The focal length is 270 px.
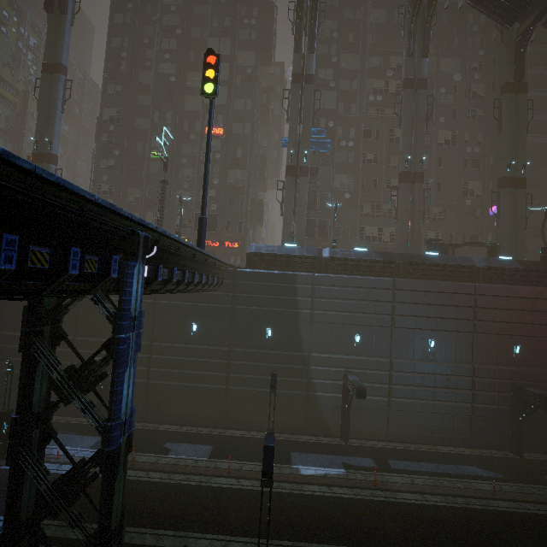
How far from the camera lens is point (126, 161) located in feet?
109

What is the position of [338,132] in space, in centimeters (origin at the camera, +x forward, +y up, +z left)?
(3278, 1685, -784)

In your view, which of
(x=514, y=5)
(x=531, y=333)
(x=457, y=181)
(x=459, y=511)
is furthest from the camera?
(x=457, y=181)

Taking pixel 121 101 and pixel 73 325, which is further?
pixel 121 101

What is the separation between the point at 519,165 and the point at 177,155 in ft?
116

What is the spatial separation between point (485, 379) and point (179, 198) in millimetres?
29090

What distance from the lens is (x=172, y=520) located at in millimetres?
12211

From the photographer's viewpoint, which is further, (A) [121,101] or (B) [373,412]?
(A) [121,101]

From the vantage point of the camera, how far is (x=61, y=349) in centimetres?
2083

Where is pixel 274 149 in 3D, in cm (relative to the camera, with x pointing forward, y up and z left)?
(4528, 2045, -21)

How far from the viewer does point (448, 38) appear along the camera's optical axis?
110ft

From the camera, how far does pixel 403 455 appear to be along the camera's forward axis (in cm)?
1831

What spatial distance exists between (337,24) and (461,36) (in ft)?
50.0

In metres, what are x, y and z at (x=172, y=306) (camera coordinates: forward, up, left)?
(20.78, -2.50, 7.70)

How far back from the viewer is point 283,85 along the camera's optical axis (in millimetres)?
42750

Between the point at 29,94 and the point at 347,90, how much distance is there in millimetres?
61292

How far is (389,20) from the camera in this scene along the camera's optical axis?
33375 mm

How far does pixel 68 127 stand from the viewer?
65125mm

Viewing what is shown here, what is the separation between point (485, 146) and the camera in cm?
3222

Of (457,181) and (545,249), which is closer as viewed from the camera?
(545,249)

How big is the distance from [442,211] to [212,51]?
1202 inches

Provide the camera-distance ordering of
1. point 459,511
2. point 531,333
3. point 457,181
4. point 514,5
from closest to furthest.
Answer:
point 459,511, point 531,333, point 514,5, point 457,181

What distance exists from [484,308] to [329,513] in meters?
17.3
